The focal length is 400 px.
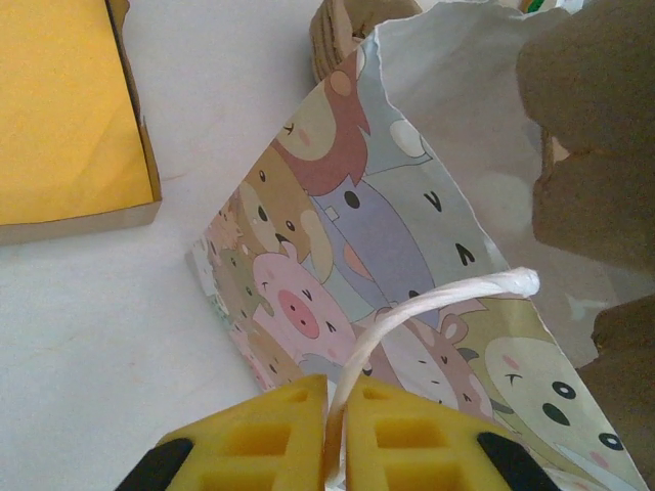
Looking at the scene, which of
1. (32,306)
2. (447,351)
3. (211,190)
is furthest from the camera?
(211,190)

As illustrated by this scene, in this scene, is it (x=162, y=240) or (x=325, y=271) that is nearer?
(x=325, y=271)

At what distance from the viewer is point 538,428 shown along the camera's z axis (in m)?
0.10

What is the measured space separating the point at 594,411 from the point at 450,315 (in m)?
0.04

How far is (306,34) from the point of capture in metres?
0.42

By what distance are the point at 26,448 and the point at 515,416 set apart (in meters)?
0.29

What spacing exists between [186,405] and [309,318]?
0.19 meters

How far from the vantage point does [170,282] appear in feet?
1.01

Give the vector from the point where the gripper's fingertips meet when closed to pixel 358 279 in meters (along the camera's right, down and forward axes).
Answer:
(0.008, -0.024, 0.032)

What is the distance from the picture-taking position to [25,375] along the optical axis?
253 mm

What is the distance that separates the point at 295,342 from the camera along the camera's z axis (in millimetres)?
185

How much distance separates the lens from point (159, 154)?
321mm

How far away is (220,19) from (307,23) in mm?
97

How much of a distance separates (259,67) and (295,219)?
29.6 cm

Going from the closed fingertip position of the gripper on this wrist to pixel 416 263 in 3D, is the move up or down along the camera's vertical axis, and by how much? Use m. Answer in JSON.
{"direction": "up", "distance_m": 0.030}

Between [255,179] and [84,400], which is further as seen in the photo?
[84,400]

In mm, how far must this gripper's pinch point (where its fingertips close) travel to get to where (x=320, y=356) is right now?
80

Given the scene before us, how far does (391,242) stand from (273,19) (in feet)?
1.24

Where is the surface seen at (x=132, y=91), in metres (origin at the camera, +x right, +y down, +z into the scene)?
(-0.146, -0.115, 0.299)

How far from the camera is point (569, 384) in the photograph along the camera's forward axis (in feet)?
0.29

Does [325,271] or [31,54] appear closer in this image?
[325,271]

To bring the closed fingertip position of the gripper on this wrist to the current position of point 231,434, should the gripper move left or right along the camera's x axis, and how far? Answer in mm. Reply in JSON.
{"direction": "left", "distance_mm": 18}

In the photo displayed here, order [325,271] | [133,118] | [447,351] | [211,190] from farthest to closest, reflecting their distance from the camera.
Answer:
[211,190], [133,118], [325,271], [447,351]

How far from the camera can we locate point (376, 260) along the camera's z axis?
11.6cm

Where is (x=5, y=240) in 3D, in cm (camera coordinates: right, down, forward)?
(-19.7, -0.2, 24.4)

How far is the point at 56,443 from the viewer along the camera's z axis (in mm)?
255

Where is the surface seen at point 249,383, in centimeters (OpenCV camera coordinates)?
(-6.4, 11.1, 32.3)
